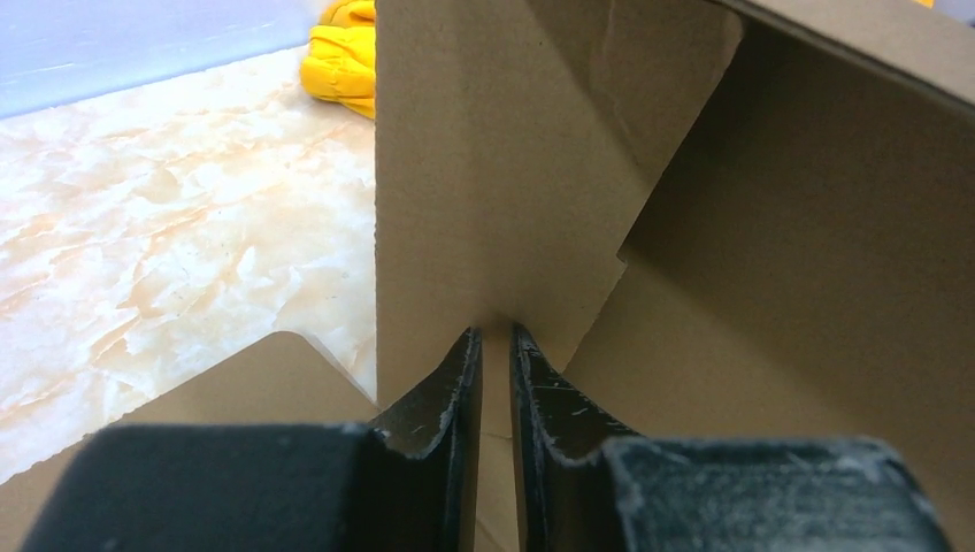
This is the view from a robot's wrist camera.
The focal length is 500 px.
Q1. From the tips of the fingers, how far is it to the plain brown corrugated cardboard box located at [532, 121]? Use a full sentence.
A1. The straight-line distance between the gripper tips and the plain brown corrugated cardboard box located at [532, 121] is 2.6 inches.

